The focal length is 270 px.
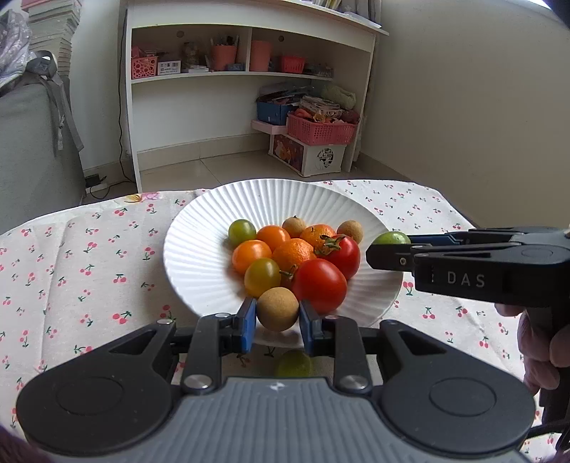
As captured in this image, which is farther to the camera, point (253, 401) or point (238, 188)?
point (238, 188)

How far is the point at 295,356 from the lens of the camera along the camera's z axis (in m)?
0.168

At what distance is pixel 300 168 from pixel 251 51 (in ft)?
1.900

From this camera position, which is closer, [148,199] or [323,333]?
[323,333]

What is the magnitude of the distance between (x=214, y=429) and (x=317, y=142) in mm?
1143

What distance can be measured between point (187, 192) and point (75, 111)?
3.034ft

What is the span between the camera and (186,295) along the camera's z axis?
0.173m

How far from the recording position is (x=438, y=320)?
216mm

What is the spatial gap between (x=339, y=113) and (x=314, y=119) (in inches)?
5.50

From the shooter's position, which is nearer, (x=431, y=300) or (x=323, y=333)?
(x=323, y=333)

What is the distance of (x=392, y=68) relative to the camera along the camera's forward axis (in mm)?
911

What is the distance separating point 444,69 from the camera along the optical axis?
2.375 feet

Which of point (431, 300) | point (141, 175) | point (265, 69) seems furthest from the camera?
point (141, 175)

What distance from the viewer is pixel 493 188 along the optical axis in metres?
0.736

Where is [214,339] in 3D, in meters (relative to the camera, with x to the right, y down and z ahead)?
(-0.020, 0.032, 0.082)

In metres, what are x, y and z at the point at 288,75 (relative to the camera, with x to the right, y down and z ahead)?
(0.052, -0.747, 1.008)

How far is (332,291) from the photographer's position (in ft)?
0.583

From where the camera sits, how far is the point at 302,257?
20.8 cm

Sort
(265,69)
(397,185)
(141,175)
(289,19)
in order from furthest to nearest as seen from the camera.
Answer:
1. (141,175)
2. (265,69)
3. (289,19)
4. (397,185)

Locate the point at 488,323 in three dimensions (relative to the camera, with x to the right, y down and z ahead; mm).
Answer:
(229, 86, 209)

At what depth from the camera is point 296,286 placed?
0.607ft

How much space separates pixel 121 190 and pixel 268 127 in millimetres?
723

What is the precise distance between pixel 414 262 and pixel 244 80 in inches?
50.90
